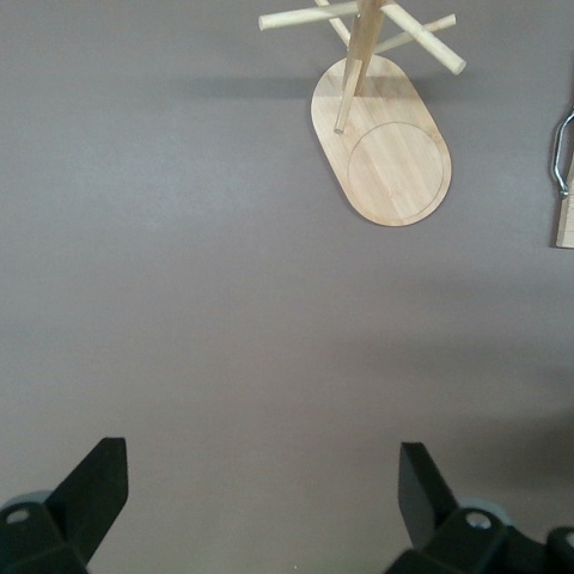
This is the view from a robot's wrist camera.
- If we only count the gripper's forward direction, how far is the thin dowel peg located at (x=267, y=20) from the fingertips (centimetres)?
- It's 22.2 cm.
